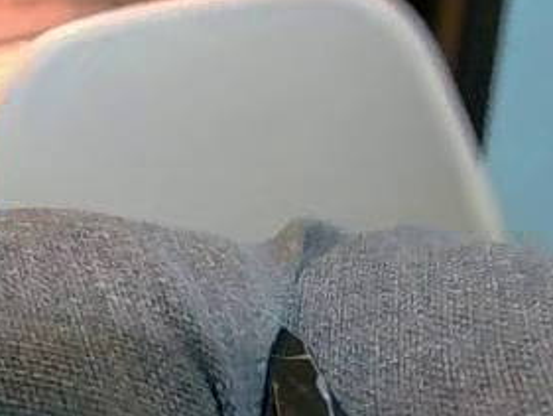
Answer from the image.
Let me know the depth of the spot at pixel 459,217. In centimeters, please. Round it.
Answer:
Roughly 43 cm from the viewpoint.
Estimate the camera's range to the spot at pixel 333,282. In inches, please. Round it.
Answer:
The spot at pixel 333,282 sits about 5 in away.
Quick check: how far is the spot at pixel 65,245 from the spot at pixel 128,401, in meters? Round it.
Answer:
Around 0.02 m.
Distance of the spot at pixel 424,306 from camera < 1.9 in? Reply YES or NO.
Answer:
NO.
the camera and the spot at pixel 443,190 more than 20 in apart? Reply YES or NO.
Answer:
NO.
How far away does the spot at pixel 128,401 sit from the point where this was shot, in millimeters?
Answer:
The camera is 75 mm from the spot at pixel 128,401.
